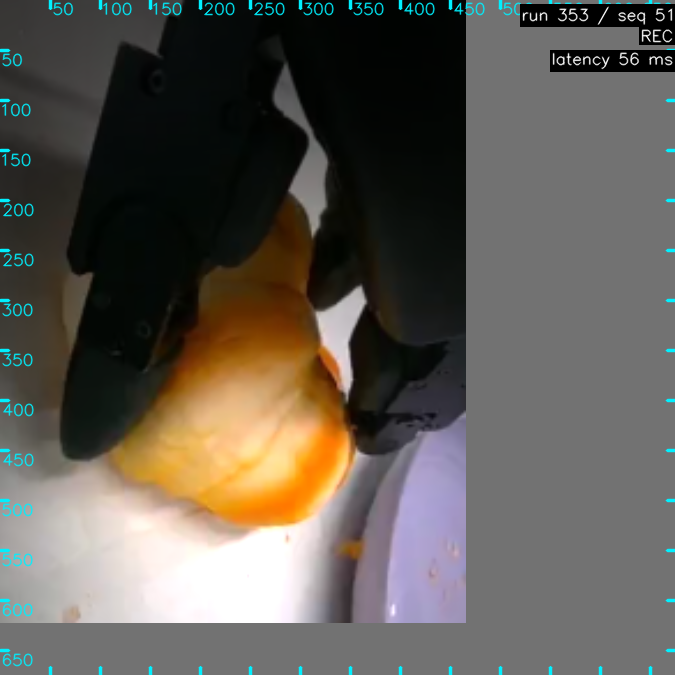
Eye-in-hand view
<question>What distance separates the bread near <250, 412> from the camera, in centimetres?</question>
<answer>11.8</answer>
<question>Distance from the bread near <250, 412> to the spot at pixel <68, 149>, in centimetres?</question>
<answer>9.1</answer>
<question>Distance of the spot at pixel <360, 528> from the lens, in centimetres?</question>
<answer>19.9</answer>
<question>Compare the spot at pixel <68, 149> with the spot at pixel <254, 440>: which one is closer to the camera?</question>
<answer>spot at pixel <254, 440></answer>
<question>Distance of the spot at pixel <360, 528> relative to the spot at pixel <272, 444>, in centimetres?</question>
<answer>10.1</answer>
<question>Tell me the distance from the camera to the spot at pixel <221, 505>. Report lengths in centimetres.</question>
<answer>13.0</answer>
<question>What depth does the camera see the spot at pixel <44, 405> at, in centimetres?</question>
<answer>12.3</answer>
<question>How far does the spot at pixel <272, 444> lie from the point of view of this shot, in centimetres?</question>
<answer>12.4</answer>
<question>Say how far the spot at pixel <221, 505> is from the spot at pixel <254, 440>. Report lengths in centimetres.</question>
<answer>2.3</answer>
